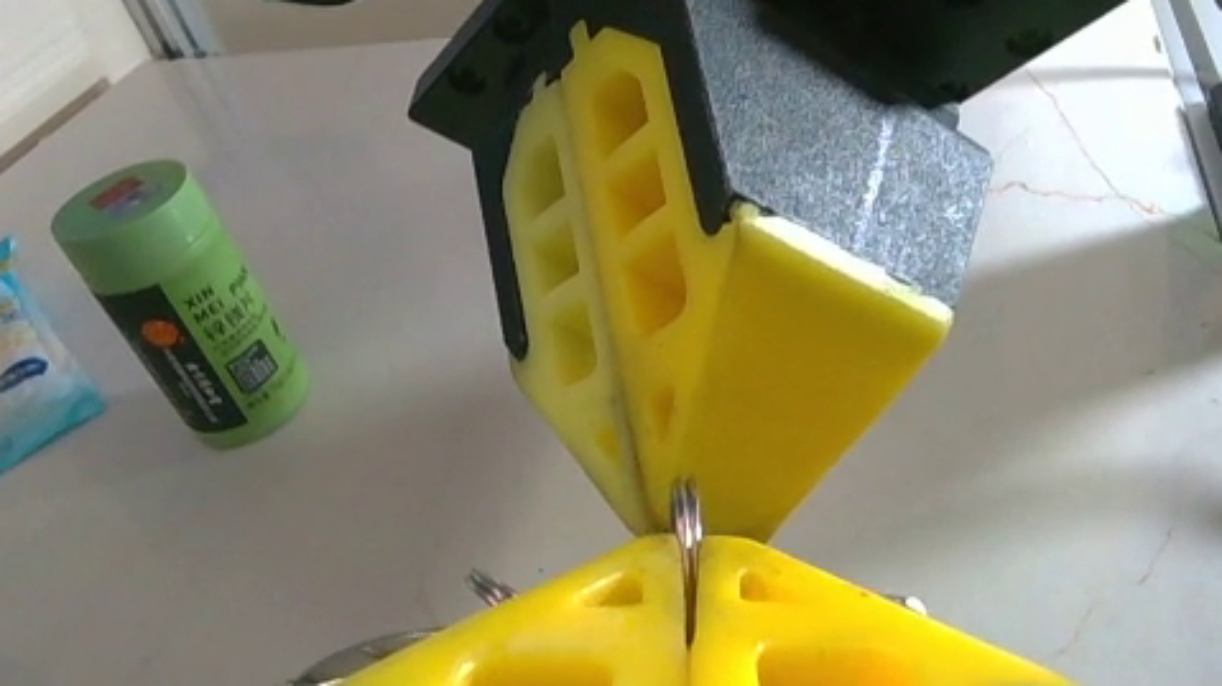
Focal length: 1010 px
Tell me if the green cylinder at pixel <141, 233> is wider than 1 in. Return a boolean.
True
